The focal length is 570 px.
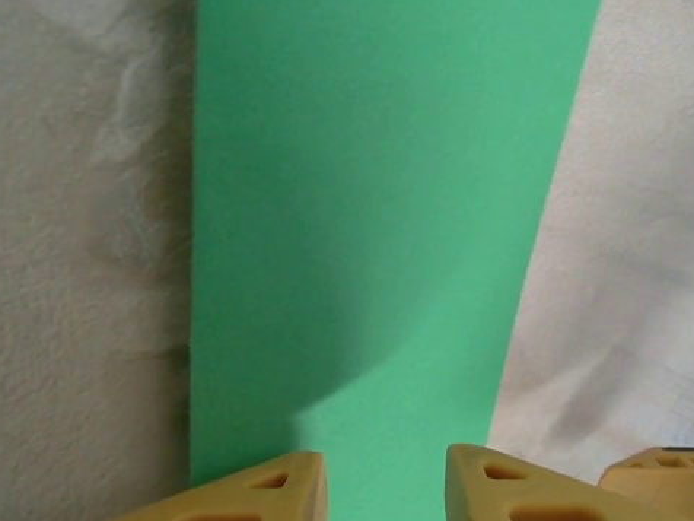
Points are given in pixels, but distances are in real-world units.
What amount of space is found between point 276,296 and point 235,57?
3.6 cm

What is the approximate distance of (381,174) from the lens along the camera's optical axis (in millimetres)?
96

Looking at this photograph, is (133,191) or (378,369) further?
(378,369)

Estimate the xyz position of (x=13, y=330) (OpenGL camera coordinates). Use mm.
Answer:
(-37, -8, -65)

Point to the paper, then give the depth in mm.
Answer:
[382,165], 95 mm

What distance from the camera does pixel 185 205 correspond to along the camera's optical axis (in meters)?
0.074

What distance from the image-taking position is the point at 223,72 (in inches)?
2.76

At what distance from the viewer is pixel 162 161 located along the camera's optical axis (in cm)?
7.0

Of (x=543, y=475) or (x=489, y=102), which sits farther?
(x=489, y=102)

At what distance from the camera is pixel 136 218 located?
0.229 ft

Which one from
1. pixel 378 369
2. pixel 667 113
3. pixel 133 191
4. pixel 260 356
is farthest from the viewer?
pixel 667 113

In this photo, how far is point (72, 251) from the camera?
0.066 m

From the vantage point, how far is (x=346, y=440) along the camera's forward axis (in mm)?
117

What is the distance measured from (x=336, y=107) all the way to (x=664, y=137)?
14.5cm

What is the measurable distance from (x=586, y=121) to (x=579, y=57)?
2.0 centimetres

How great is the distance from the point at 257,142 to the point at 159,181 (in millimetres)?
14

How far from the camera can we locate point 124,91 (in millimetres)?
64

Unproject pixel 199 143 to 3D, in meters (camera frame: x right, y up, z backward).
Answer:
(-0.018, 0.014, -0.071)
